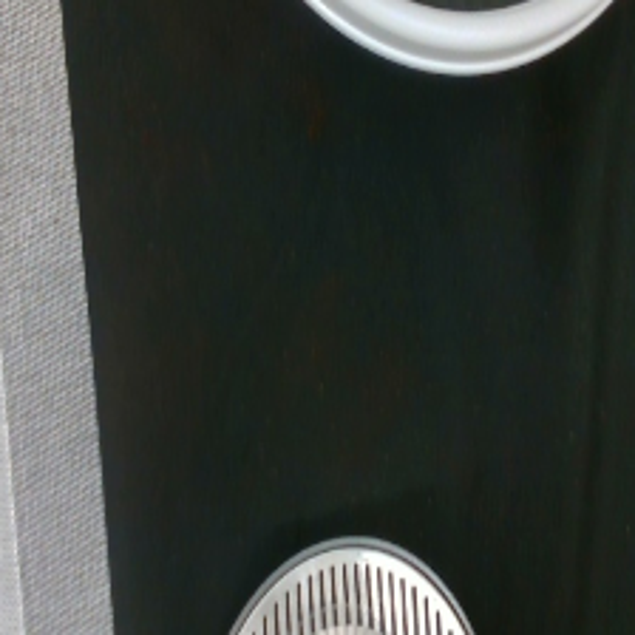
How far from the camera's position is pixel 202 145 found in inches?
14.33

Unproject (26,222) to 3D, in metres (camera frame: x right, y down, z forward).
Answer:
(-0.150, -0.032, 0.350)

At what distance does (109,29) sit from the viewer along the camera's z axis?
36.0cm

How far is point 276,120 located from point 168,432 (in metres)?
0.122

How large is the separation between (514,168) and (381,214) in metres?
0.078

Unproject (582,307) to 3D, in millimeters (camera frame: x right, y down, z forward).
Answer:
(142, -4, 391)

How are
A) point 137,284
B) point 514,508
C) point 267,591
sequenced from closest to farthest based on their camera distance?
point 267,591, point 137,284, point 514,508

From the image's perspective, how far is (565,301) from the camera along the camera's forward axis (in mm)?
389

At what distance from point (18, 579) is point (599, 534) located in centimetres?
30.2

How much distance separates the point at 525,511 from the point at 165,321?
20.4cm

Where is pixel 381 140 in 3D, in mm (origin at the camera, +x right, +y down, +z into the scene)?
(29, -65, 378)

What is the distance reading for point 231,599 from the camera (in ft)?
1.161

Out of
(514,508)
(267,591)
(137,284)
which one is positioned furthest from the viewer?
(514,508)

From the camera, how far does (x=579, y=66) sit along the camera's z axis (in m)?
0.397

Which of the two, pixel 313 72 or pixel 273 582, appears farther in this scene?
pixel 313 72

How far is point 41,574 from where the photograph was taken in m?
0.343

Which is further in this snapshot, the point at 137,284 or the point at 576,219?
the point at 576,219

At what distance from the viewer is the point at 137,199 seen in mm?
358

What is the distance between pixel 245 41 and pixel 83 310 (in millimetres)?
125

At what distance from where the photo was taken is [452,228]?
0.382 metres

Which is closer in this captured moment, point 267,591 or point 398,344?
point 267,591

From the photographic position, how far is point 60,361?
0.349m

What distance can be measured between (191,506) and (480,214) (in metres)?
0.187
